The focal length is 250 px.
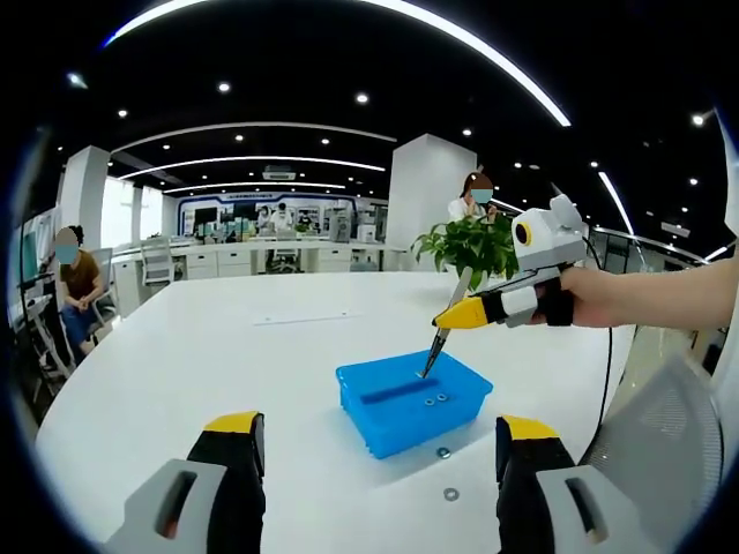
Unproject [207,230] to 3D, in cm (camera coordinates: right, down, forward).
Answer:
(-371.8, -145.6, 399.6)

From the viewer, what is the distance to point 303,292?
2.589 ft

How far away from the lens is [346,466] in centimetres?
20.2

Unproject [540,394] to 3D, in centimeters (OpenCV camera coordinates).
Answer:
(26.4, 16.0, 32.4)

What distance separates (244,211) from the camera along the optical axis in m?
4.387

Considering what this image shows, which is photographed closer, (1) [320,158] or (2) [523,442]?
(2) [523,442]

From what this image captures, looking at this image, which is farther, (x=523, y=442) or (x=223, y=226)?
(x=223, y=226)

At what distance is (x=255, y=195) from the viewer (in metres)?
4.504

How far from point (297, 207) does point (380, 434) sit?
5420 millimetres

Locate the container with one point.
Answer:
[387, 421]

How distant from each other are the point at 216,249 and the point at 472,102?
327.9 centimetres

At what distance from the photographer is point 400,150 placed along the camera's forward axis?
3.248 m

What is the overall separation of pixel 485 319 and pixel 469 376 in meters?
0.131

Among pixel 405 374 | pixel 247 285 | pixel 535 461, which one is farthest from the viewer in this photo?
pixel 247 285

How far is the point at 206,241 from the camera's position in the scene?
4056 millimetres

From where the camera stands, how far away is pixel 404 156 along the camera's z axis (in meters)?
3.137

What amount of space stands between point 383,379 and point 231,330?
1.199 feet

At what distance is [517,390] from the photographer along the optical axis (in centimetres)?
33.8
